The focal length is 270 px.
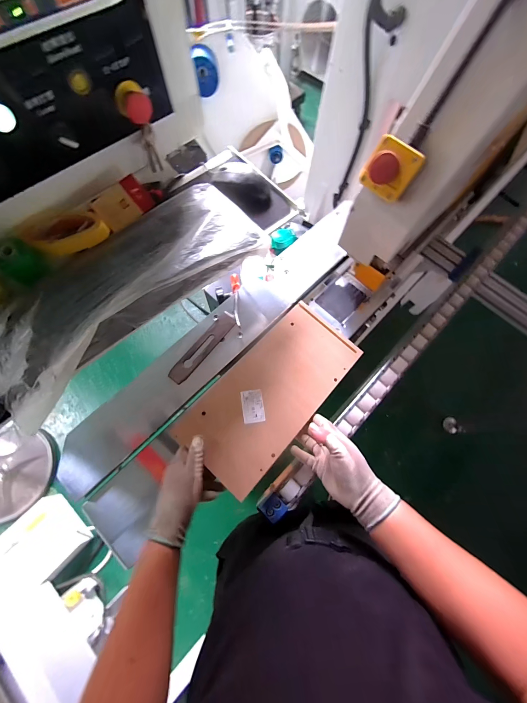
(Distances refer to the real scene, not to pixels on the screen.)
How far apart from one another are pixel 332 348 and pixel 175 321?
122.2cm

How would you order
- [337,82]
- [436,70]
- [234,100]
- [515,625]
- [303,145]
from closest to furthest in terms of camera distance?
[515,625], [436,70], [337,82], [234,100], [303,145]

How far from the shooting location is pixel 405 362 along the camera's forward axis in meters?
0.587

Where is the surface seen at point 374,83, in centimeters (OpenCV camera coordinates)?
(26.0, -62.9, 64.3)

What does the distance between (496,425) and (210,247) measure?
180.7cm

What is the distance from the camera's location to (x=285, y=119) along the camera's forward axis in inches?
49.39

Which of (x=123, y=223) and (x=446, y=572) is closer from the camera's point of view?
(x=446, y=572)

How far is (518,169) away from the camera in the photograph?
117.7 centimetres

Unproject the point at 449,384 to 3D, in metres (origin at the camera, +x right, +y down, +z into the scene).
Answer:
(1.125, 0.202, 1.660)

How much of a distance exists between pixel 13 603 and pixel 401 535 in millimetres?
1428

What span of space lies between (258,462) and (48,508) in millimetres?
1105

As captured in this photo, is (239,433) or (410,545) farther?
(239,433)

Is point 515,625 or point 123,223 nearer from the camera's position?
point 515,625

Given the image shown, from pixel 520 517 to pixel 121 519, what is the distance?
197.5cm

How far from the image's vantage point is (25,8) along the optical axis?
30.0 cm

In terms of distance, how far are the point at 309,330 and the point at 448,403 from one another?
1609 millimetres

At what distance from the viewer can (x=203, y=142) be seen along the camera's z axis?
1.309 m

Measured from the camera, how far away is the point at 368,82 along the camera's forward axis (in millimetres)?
639

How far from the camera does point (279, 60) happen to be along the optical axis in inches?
73.77

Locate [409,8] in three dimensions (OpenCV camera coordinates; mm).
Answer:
(284, -667, 534)

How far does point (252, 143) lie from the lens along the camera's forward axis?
1.319 meters

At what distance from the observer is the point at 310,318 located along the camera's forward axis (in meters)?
0.586

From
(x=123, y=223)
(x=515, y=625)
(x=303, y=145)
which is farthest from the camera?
(x=303, y=145)
